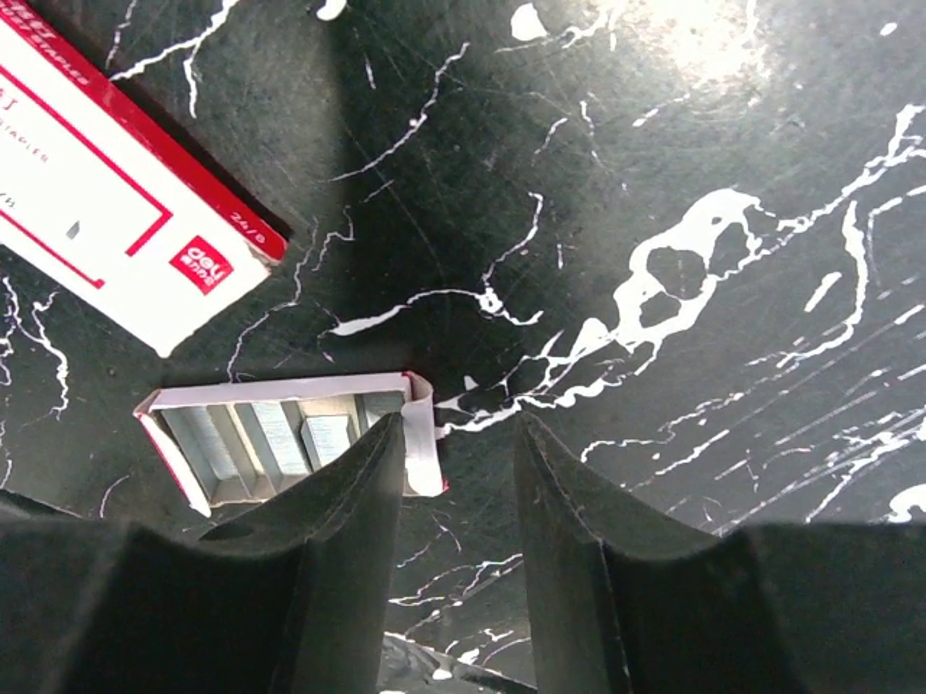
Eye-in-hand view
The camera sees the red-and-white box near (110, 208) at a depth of 10.7 centimetres.
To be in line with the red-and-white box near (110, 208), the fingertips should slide 6.6 centimetres left.
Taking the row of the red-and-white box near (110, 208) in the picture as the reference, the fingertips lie below it.
